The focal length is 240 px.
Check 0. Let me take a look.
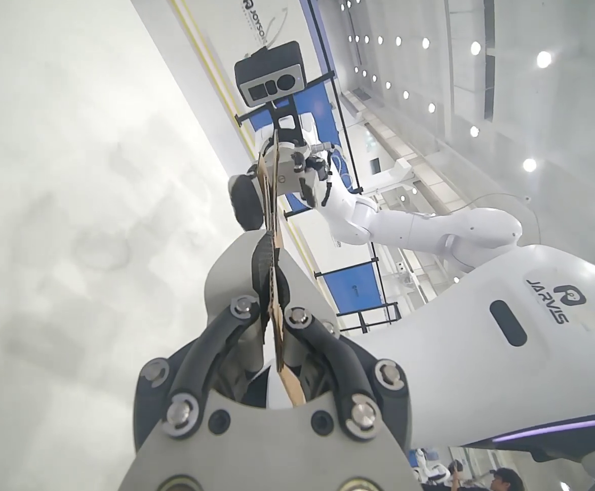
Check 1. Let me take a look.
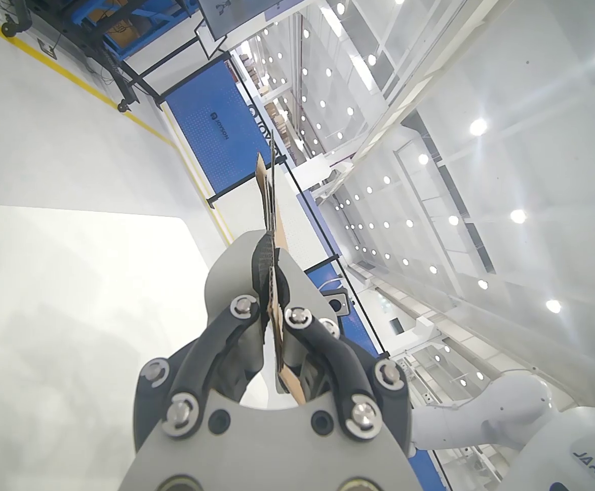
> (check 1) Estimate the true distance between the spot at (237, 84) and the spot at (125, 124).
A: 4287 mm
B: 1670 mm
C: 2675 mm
B
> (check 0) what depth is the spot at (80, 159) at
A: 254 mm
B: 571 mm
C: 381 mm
A
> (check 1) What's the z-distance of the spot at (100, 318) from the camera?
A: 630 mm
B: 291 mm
B
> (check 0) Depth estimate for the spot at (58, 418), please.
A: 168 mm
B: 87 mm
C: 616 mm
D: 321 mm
A
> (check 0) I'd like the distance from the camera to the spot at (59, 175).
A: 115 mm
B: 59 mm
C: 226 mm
C
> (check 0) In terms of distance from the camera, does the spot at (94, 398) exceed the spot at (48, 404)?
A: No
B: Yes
B
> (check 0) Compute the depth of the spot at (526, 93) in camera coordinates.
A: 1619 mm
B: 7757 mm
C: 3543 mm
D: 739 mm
C
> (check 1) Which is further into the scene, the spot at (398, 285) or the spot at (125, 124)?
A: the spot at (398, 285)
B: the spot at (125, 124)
A
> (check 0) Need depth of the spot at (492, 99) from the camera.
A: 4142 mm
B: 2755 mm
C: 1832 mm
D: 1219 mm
A
